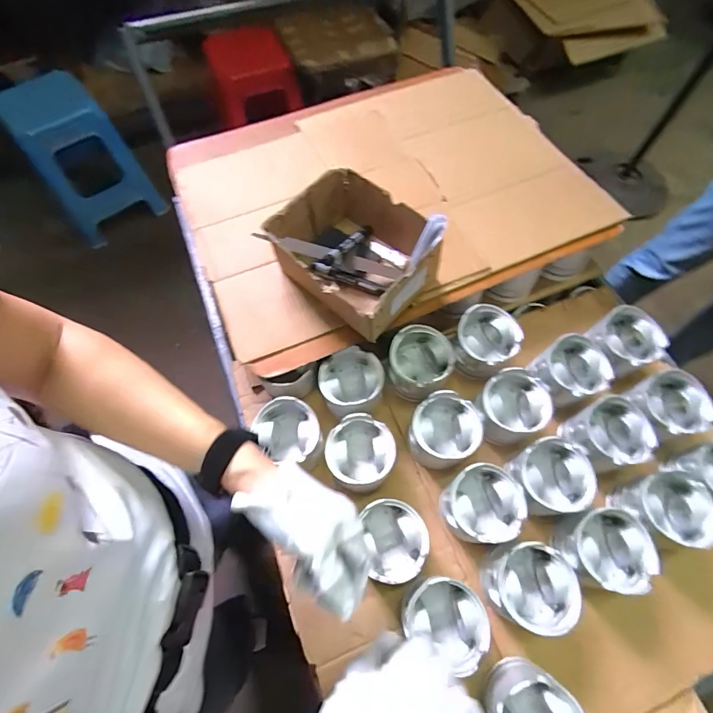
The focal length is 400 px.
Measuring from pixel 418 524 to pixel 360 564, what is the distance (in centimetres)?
18.6

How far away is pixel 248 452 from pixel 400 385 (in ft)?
1.04

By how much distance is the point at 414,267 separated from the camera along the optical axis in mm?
511

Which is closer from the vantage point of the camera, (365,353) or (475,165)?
(365,353)

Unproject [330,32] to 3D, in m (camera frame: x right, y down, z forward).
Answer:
(-0.094, -1.148, 1.432)

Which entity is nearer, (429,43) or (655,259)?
(655,259)

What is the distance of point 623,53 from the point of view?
2.10 m

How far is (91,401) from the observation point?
1.089ft

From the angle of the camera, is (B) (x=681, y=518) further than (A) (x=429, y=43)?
No

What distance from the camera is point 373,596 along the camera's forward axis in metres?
0.53

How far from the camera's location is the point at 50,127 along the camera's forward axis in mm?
1358

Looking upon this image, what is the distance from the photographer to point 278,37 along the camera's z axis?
1.40 meters

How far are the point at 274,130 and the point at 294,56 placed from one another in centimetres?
99.0

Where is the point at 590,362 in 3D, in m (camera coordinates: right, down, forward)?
(0.354, 0.009, 0.611)

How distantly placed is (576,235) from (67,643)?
77.7cm

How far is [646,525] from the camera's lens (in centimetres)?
52.0

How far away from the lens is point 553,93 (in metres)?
2.14

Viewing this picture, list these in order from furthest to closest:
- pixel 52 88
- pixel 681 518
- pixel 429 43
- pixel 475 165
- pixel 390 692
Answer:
pixel 429 43 > pixel 52 88 > pixel 475 165 > pixel 681 518 > pixel 390 692

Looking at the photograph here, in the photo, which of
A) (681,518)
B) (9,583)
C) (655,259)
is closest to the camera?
(9,583)

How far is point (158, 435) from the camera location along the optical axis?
0.34 meters

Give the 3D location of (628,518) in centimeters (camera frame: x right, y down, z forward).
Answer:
(34.4, 20.4, 51.0)

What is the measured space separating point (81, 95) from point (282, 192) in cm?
105.4

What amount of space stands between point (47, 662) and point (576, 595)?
0.50m
